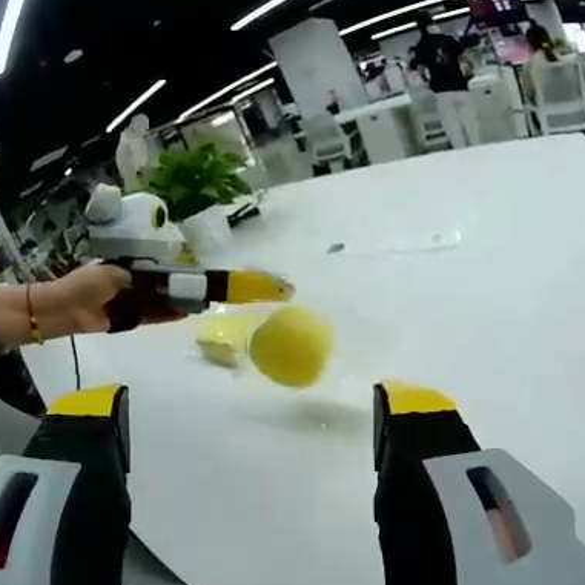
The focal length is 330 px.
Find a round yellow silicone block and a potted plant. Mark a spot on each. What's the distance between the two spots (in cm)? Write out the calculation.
Round yellow silicone block: pixel (294, 343), depth: about 28.1 cm
Potted plant: pixel (197, 181), depth: about 89.6 cm
Offset in the image plane: about 32.8 cm
Depth offset = 89.6 - 28.1 = 61.5 cm
Total distance = sqrt(offset in the image plane^2 + depth offset^2) = sqrt(32.8^2 + 61.5^2) = 69.7 cm
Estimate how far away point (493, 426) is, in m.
0.196
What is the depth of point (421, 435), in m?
0.066
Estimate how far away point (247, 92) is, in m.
5.436
